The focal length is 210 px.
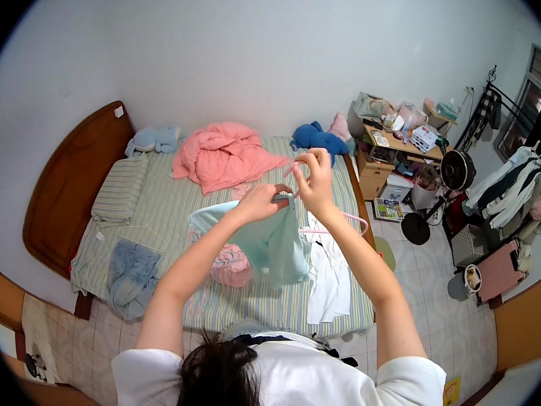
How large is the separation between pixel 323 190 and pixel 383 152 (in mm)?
1505

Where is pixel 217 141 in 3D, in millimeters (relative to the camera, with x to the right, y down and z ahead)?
(-382, -436, 1422)

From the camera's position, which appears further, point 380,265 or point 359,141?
point 359,141

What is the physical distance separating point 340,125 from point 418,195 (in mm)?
944

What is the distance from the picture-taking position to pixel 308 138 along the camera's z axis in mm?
1623

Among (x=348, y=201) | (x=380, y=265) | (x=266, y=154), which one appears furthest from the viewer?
(x=266, y=154)

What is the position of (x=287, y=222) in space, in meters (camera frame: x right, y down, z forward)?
(0.038, 0.044, 0.470)

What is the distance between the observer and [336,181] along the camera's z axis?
152.2 cm

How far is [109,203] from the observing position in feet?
4.32

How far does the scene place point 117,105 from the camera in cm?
138.0

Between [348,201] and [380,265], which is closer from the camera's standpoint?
[380,265]

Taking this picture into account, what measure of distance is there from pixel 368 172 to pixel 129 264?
185.9 cm

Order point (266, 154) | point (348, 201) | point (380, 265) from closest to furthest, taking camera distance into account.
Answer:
point (380, 265) → point (348, 201) → point (266, 154)

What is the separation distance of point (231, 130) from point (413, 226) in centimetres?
185.4

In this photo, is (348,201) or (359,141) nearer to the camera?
(348,201)

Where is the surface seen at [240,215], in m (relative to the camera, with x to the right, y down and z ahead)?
(-0.056, 0.023, 0.390)

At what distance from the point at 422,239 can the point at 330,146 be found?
1.28 meters

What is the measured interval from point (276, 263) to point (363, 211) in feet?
2.97

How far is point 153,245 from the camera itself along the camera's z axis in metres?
1.15

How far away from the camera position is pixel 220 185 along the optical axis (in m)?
1.40

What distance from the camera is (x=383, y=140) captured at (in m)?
1.24

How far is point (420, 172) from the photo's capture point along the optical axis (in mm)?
1624

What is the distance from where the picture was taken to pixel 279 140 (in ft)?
5.86
